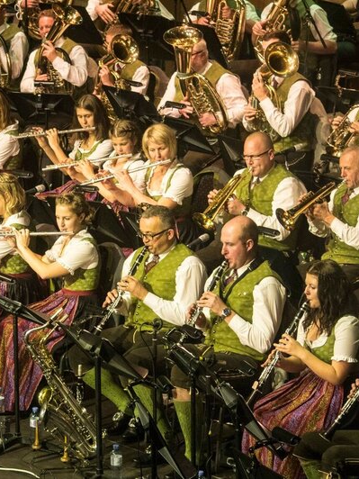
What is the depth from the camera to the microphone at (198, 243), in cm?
1335.9
